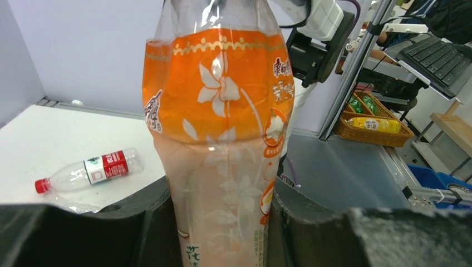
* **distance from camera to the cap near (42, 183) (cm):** 54.4
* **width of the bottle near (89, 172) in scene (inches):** 2.3
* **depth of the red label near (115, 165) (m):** 0.602
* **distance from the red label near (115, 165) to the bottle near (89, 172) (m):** 0.058
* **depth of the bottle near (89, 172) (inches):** 22.5
